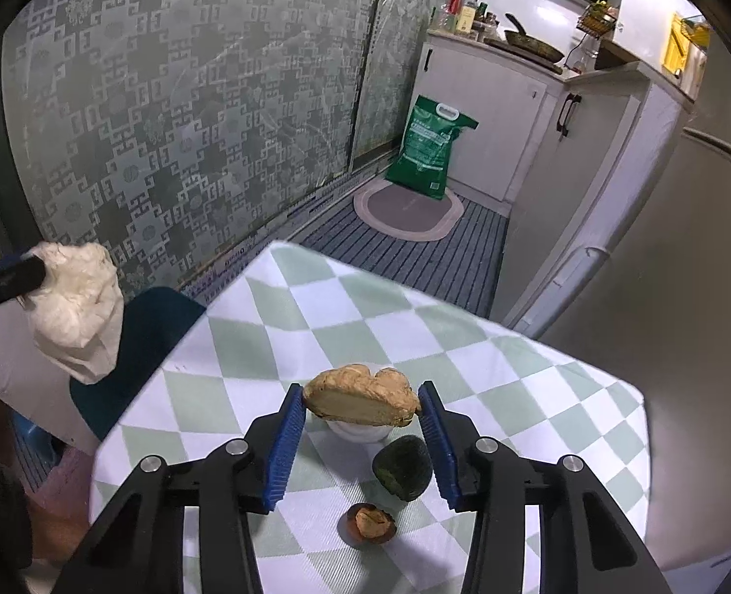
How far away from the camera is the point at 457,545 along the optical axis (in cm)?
9.6

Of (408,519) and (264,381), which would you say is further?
(264,381)

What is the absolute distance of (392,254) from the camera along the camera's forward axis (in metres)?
0.94

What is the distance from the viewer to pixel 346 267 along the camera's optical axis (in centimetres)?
19.1

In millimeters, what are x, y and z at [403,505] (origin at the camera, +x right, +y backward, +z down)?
(17, -111, 93)

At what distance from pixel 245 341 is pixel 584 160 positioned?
59.7 centimetres

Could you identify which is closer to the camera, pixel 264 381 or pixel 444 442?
pixel 444 442

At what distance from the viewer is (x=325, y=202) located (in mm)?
952

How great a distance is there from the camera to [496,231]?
1.18 m

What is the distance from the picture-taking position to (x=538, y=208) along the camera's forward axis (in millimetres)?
673

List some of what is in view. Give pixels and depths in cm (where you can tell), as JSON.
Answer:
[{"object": "bag", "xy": [74, 303]}, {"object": "bread", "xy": [362, 397], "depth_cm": 10.5}, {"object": "small white cup", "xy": [360, 431], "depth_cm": 11.5}]

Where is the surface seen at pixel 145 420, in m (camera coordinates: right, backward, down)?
(-0.102, -0.103, 0.056)

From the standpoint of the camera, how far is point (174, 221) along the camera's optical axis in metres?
0.46

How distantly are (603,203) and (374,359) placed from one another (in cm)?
43.2

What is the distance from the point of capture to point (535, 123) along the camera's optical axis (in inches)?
36.88

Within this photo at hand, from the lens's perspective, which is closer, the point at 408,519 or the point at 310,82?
the point at 408,519

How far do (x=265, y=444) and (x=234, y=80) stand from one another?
58.9 centimetres

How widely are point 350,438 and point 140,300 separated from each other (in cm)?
40.1
